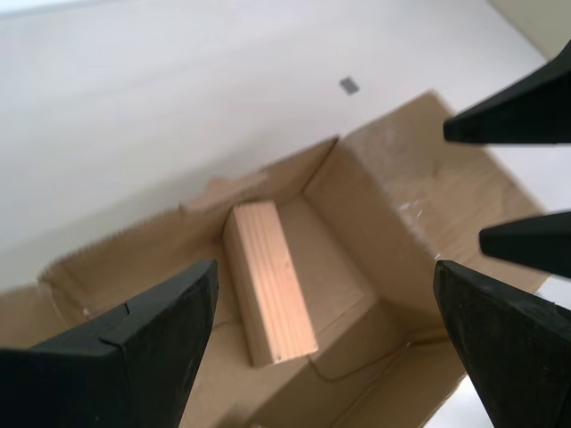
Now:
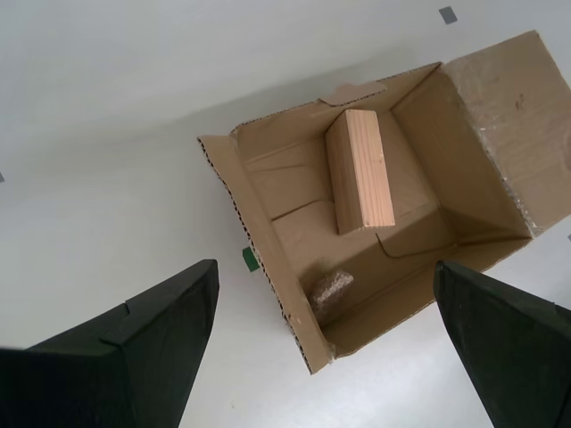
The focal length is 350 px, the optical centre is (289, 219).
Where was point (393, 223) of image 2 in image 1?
[314, 348]
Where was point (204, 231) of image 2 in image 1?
hidden
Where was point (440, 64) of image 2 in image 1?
[338, 137]
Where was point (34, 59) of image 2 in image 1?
out of view
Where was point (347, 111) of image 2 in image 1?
[236, 208]
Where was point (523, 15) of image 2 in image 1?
[422, 80]
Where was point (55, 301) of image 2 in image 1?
out of view
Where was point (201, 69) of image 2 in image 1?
[53, 179]
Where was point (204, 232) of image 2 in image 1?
hidden
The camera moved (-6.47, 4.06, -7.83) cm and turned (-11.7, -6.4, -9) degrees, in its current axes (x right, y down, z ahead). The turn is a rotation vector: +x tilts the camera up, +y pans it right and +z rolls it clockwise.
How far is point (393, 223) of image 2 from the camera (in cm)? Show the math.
Same point in image 1: (314, 348)
Lens distortion: small
With the camera's turn undone = (314, 348) rotated by (11.7, 6.4, 9) degrees = (337, 278)
Disparity in x = 337 - 393 = -56 px
Pixels from centre = 337 - 289 = 48 px
Depth = (focal length * move right - pixels from centre * move ahead) / disparity = (350 * (-6.47) - 48 * (-7.83)) / (-56) = (-2264.5 - (-375.84)) / (-56) = -1888.66 / (-56) = 33.7 cm
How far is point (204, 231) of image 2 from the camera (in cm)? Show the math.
Same point in image 1: hidden, so can't triangulate
Depth ~ 36.3 cm
